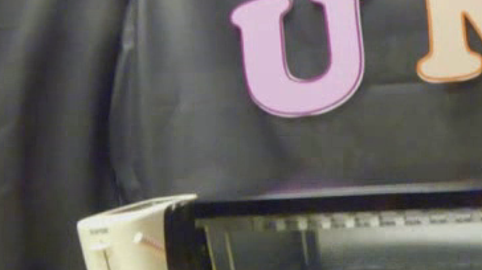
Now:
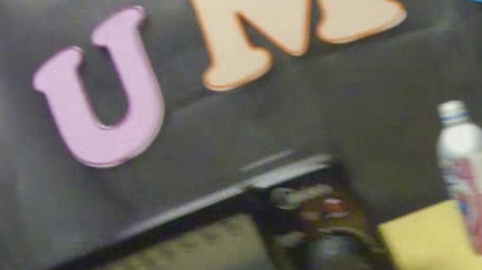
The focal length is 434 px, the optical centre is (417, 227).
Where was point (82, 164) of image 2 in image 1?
[257, 106]
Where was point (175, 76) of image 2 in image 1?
[383, 53]
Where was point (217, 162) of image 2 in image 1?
[398, 145]
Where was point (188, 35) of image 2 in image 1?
[412, 19]
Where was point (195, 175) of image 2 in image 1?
[373, 154]
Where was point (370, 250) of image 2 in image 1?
out of view
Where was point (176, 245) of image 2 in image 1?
[478, 213]
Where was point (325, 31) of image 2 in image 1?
out of view
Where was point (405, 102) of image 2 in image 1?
out of view
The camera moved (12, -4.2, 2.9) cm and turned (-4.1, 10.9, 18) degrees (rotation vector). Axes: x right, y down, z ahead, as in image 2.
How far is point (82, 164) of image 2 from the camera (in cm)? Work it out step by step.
Same point in image 1: (257, 106)
Lens distortion: too large to triangulate
Estimated depth ≈ 63.6 cm
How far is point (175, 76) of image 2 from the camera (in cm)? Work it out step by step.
Same point in image 1: (383, 53)
Lens distortion: too large to triangulate
Estimated depth ≈ 61.1 cm
